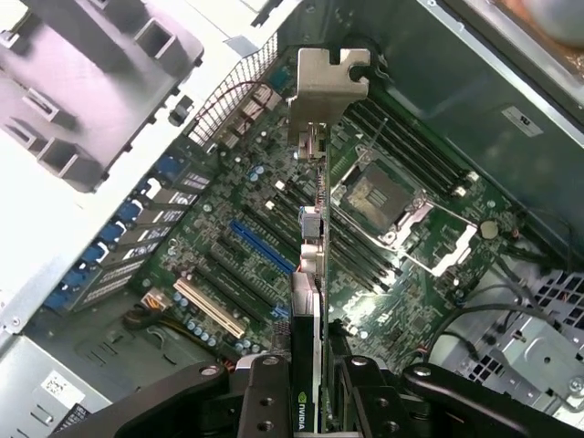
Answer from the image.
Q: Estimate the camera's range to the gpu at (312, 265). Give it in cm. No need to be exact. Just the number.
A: 16
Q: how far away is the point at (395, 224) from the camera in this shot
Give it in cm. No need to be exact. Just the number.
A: 37
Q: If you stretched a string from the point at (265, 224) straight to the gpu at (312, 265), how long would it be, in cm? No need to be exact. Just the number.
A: 21
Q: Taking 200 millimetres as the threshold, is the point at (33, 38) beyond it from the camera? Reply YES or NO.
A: YES
